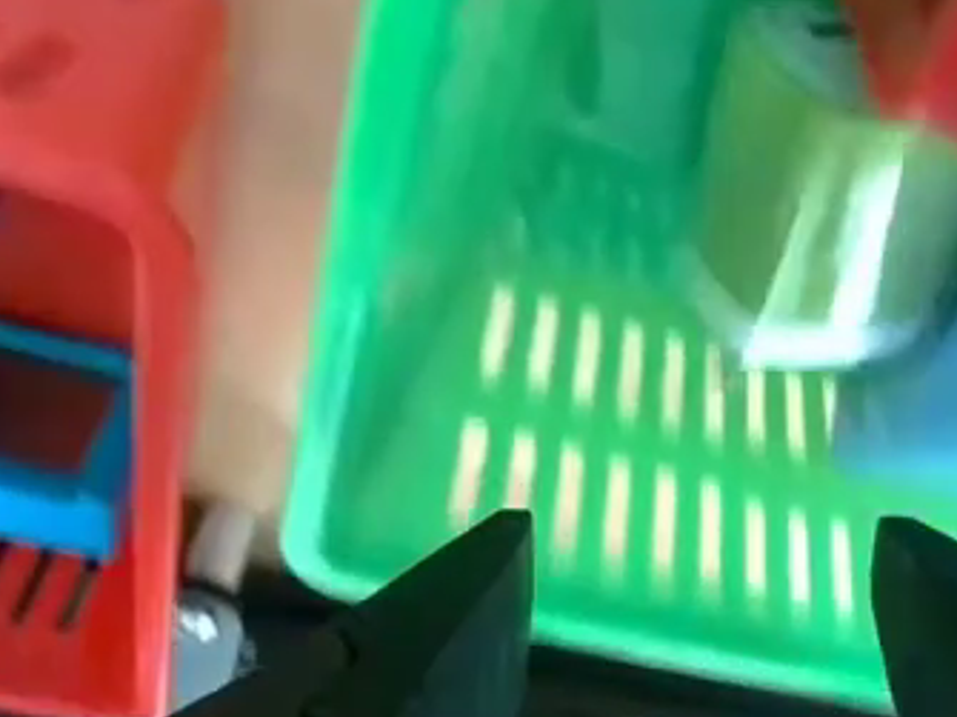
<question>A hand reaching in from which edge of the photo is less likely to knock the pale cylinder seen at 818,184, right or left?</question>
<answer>left</answer>
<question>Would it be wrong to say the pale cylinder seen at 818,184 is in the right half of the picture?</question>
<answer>no</answer>
